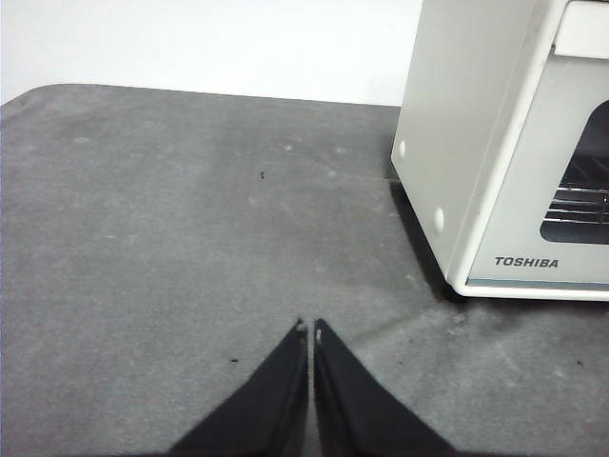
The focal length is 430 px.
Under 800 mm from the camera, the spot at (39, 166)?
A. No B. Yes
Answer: B
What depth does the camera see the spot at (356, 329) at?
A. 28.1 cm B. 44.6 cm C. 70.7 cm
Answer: A
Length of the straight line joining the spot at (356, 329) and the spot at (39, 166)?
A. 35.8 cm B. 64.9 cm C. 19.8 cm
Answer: A
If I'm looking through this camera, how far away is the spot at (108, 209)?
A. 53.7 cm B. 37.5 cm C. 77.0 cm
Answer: B
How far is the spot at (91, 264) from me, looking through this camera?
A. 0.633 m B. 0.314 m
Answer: B
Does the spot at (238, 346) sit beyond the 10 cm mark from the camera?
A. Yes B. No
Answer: A
